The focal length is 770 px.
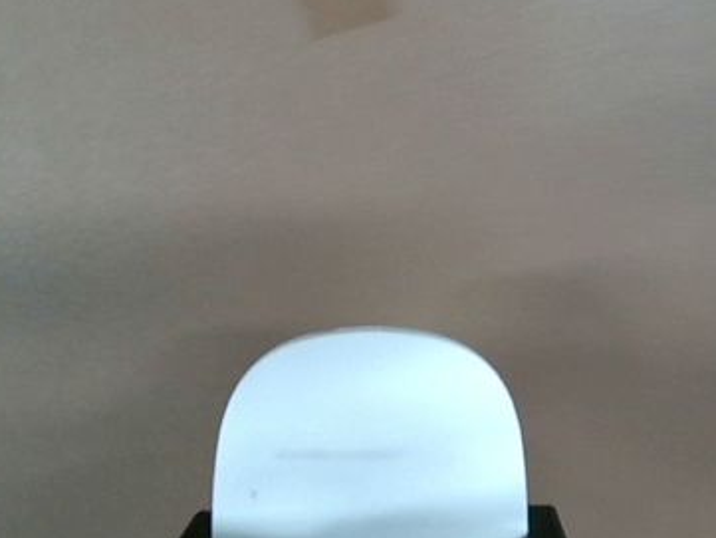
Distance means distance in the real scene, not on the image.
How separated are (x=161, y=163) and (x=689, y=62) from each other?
0.141 metres

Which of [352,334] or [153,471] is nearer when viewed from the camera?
[352,334]

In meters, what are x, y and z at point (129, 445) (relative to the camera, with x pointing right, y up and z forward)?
(-0.063, -0.049, 0.221)

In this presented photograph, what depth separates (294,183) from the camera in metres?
0.206

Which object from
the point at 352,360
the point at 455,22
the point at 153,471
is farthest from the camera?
the point at 153,471

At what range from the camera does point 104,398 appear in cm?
22.0

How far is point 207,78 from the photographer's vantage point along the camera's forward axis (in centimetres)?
20.2

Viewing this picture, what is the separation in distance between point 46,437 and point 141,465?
2.7 cm

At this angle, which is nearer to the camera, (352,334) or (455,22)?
(352,334)

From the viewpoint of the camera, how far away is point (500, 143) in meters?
0.200

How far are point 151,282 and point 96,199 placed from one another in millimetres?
26

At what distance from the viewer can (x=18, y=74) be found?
0.206 meters

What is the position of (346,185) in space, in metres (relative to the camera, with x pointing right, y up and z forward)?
(-0.003, 0.022, 0.205)

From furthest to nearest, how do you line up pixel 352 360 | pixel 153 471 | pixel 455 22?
pixel 153 471
pixel 455 22
pixel 352 360

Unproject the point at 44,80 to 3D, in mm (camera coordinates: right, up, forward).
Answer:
(-81, 49, 205)

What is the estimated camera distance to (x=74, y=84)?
205 millimetres

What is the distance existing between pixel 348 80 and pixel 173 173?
0.172ft

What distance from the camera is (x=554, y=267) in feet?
0.672

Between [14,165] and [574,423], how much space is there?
167 millimetres

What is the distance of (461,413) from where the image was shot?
14.8 cm

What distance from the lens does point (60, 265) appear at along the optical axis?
21.4 centimetres

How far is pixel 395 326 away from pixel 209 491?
2.80 inches
